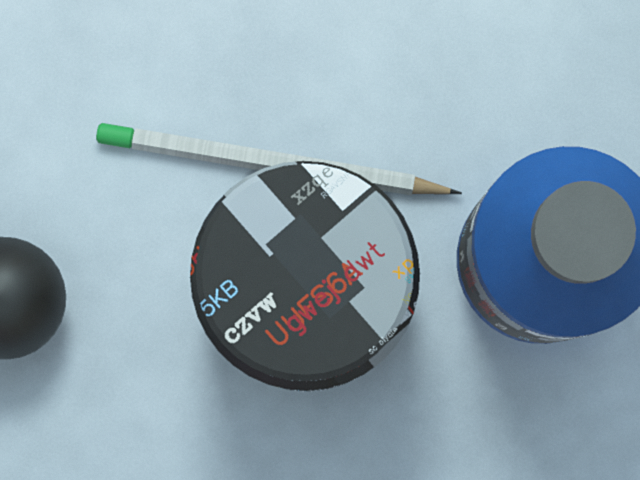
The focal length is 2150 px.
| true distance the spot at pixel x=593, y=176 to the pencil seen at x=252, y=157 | 0.15m |
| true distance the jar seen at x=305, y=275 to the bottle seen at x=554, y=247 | 0.08m |
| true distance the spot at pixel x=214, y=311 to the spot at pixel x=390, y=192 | 0.12m |
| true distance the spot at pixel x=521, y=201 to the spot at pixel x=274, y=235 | 0.08m |
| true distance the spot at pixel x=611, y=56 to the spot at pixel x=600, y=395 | 0.12m |
